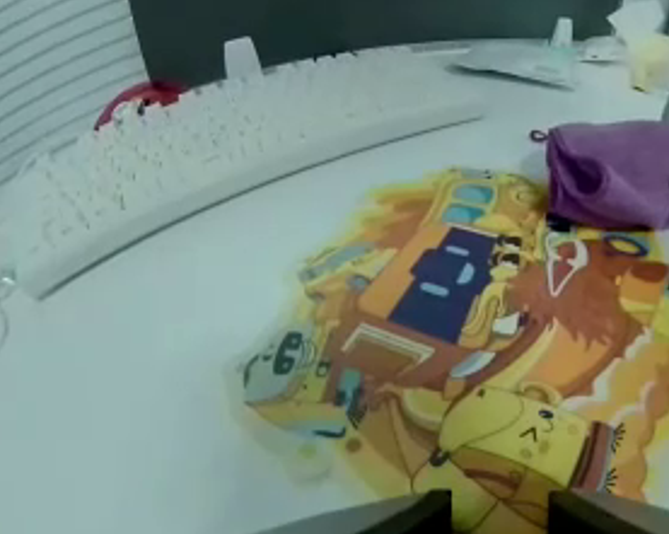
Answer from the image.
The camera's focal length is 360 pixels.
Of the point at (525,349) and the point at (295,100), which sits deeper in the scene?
point at (295,100)
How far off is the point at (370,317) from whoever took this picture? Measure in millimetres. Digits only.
158
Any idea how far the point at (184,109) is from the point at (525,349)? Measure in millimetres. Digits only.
298
